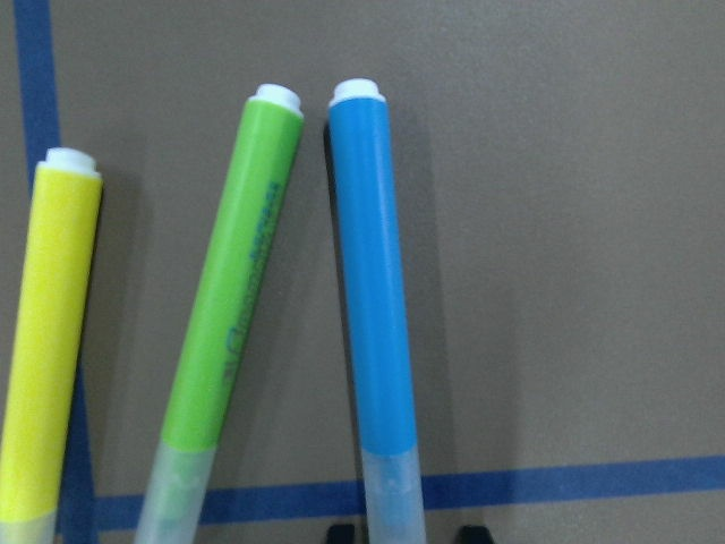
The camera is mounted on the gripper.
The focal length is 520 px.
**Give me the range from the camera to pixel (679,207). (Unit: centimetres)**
Somewhere near 15.0 cm.

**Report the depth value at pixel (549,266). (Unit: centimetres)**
Roughly 15.1 cm.

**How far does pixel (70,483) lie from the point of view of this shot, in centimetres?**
Its depth is about 15.1 cm.

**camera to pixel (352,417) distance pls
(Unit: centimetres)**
15.1 cm, roughly.

